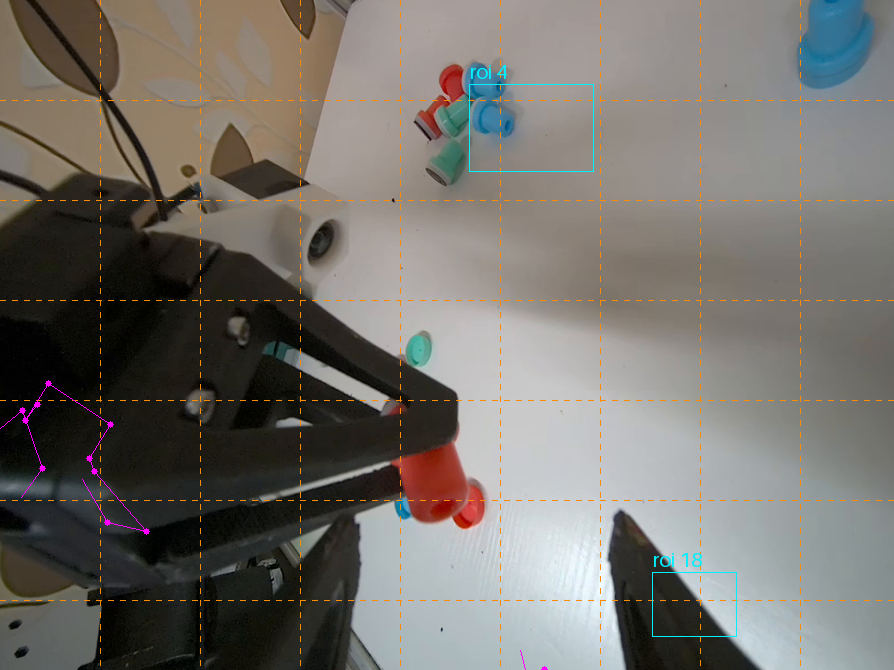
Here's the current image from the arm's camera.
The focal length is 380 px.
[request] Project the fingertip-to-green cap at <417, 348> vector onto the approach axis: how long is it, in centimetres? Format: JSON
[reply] {"value_cm": 22.3}
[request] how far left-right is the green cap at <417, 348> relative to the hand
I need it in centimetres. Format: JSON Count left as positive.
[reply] {"left_cm": 5.9}
